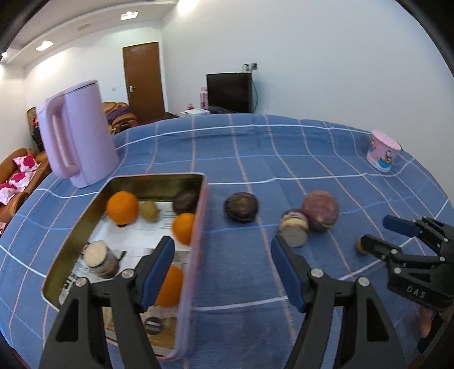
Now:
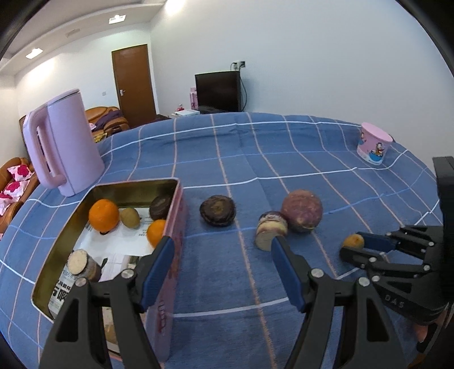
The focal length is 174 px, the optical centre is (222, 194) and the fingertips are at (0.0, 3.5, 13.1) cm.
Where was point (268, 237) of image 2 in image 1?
[292, 233]
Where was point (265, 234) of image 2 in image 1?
[289, 230]
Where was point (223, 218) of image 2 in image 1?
[247, 215]
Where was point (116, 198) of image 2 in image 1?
[135, 191]
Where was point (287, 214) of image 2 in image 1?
[308, 213]
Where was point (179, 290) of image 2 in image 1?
[204, 284]
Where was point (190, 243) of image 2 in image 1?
[214, 238]
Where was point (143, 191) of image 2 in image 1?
[164, 185]
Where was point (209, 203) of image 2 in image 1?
[234, 199]
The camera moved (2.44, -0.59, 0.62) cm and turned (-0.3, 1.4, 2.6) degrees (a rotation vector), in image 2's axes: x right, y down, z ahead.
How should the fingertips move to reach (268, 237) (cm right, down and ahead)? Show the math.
Match in image 1: (292, 233)
Lens distortion: too large to triangulate
Depth ≈ 16.4 cm
Right of the camera ≈ 4.6 cm
Down from the camera ≈ 4.3 cm
Offset = (right, down, depth) - fingertips = (4.6, 4.3, 16.4) - (0.0, 3.5, 13.1) = (4.6, 0.8, 3.3) cm
Between the fingers? no
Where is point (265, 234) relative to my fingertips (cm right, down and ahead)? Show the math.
Match in image 1: (289, 230)
Lens distortion: too large to triangulate
Depth ≈ 16.4 cm
Right of the camera ≈ 4.2 cm
Down from the camera ≈ 4.0 cm
Offset = (right, down, depth) - fingertips = (4.2, 4.0, 16.4) - (0.0, 3.5, 13.1) = (4.2, 0.5, 3.3) cm
Between the fingers? no
